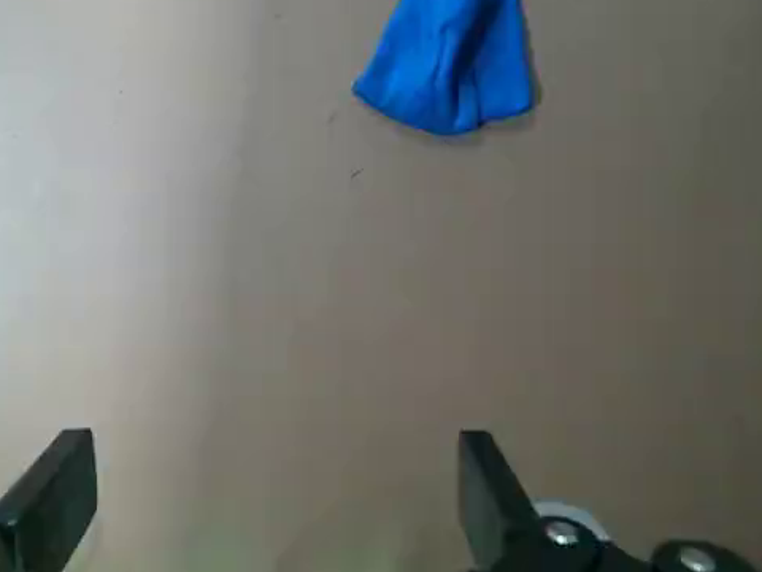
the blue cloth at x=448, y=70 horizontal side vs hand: right
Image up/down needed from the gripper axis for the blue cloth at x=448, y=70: up
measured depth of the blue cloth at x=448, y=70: 526 mm
